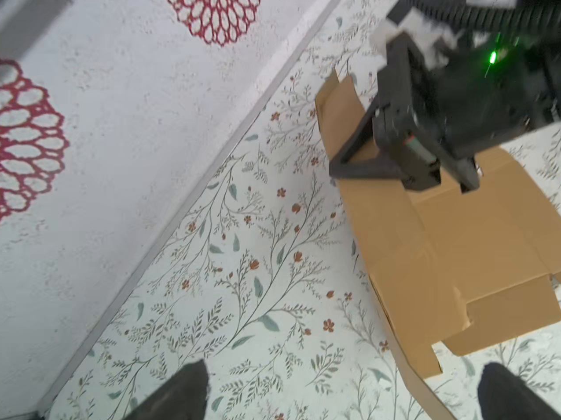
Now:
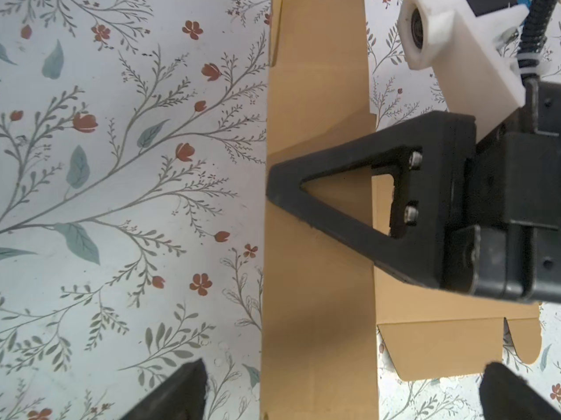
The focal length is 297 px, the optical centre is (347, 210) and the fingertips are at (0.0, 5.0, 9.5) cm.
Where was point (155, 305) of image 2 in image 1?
[310, 345]
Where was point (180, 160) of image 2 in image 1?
[297, 261]
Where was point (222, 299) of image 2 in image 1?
[342, 330]
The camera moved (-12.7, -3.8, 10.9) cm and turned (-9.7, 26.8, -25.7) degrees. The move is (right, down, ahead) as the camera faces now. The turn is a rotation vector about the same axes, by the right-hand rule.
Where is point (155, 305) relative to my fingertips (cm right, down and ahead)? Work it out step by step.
Match in image 1: (310, 345)
Lens distortion: small, but non-square pixels can throw off triangulation
Depth ~ 22.6 cm
Right of the camera ~ -14.6 cm
Down from the camera ~ 6.8 cm
From the fingertips = (right, down, depth) - fingertips = (-14.6, 6.8, 22.6) - (0.0, 5.0, 9.5) = (-14.6, 1.8, 13.1) cm
If I closed now, would that point be between the fingertips? no
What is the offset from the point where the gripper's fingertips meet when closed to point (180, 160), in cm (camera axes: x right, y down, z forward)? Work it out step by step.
Match in image 1: (297, 261)
Lens distortion: small
Without the rotation = (297, 261) rotated by (9.7, -26.8, 25.7) degrees = (124, 148)
Shift in x = 124 - 180 = -56 px
Pixels from centre = 124 - 347 = -223 px
Depth = (focal length * move right - pixels from centre * move ahead) / shift = (297 * (-12.7) - (-223) * 10.9) / (-56) = (-3771.9 - (-2430.7)) / (-56) = -1341.2 / (-56) = 23.9 cm
Right of the camera ~ -13.4 cm
Down from the camera ~ -3.8 cm
From the fingertips = (right, down, depth) - fingertips = (-13.4, -3.8, 23.9) - (0.0, 5.0, 9.5) = (-13.4, -8.8, 14.4) cm
If I closed now, would that point be between the fingertips? no
